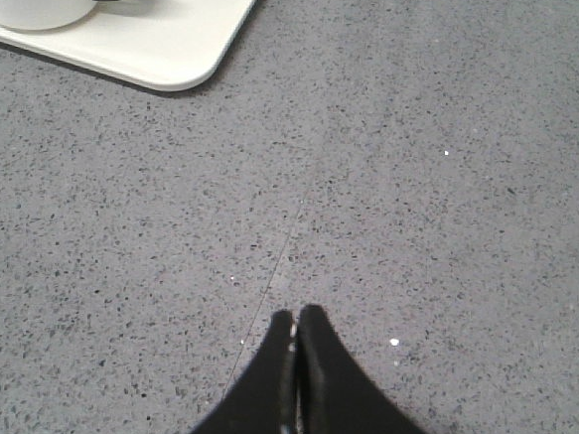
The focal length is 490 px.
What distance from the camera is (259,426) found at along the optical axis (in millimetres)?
69

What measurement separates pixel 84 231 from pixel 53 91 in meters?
0.111

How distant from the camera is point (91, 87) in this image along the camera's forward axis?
1.073 feet

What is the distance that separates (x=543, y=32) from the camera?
405 millimetres

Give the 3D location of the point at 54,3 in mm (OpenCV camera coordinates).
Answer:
(-158, -143, 331)

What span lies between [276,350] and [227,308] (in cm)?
16.7

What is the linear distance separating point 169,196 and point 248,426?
0.232m

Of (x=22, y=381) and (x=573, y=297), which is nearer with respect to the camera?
(x=22, y=381)

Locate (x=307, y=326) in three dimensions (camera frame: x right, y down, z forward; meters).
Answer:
(0.004, 0.023, 0.102)

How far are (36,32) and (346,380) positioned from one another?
36.0 cm

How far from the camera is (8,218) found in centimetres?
27.1

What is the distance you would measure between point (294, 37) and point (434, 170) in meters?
0.151

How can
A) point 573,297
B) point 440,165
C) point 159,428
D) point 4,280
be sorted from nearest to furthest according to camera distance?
point 159,428
point 4,280
point 573,297
point 440,165

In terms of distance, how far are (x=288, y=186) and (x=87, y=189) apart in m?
0.117

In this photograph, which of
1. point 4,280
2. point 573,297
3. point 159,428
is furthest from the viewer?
point 573,297

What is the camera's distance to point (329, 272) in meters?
0.271

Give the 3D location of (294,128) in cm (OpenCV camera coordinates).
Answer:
(0.3, -5.9, 32.4)

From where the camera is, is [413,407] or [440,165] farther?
[440,165]

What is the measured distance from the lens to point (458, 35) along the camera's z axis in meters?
0.393

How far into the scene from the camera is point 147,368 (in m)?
0.236

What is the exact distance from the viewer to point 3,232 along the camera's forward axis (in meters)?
0.266

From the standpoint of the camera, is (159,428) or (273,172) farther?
(273,172)

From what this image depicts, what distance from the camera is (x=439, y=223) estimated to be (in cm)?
29.5
